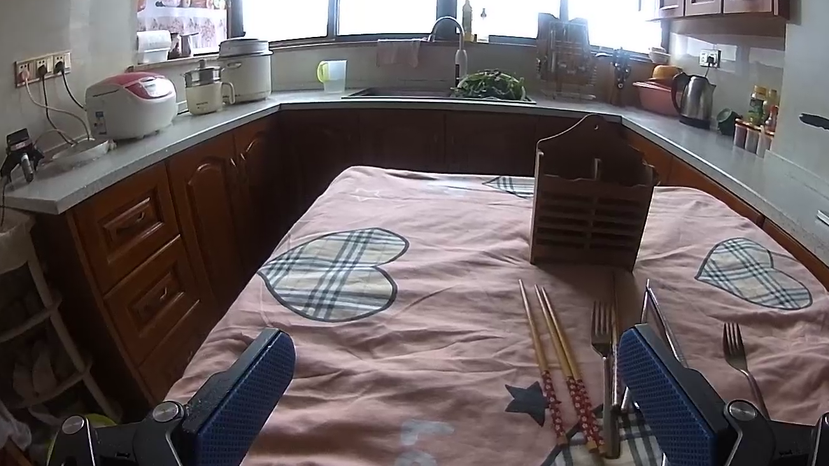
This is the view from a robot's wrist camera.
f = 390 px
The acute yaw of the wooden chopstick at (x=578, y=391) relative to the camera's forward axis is 3 degrees.
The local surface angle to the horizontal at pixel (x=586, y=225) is 90 degrees.
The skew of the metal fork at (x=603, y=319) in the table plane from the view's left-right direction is 69 degrees.
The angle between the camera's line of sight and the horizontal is 27 degrees.
